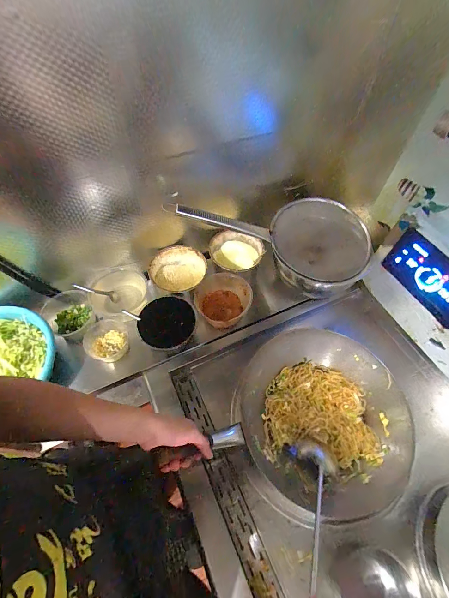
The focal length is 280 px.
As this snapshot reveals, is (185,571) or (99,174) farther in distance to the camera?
(99,174)

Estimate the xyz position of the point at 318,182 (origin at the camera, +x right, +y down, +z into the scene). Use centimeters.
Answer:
(34.3, -42.6, 103.0)

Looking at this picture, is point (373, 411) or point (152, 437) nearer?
point (152, 437)

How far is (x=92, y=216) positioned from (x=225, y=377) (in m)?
0.587

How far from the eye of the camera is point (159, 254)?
0.916 m

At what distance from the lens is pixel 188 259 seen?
3.174 feet

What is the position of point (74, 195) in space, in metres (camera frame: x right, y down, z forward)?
(-0.348, -0.240, 0.654)

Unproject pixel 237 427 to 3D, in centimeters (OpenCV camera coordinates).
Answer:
(2.8, 28.4, 62.3)

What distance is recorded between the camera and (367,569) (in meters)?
0.616

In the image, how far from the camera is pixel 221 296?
2.903 ft

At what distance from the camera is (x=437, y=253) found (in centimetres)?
70.0

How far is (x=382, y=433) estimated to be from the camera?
0.690 m

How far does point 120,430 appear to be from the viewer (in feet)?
1.548

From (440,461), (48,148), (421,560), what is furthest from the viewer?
(440,461)

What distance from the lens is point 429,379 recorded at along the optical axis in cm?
87.3

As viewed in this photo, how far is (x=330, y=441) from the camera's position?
0.696 meters

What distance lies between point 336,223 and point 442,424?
2.238 feet

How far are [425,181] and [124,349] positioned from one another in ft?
3.038

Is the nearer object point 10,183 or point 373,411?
point 10,183

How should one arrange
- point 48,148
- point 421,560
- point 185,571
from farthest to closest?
point 421,560 → point 48,148 → point 185,571

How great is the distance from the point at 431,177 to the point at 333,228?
0.875 ft

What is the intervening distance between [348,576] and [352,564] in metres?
0.026

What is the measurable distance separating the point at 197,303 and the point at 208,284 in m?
0.082
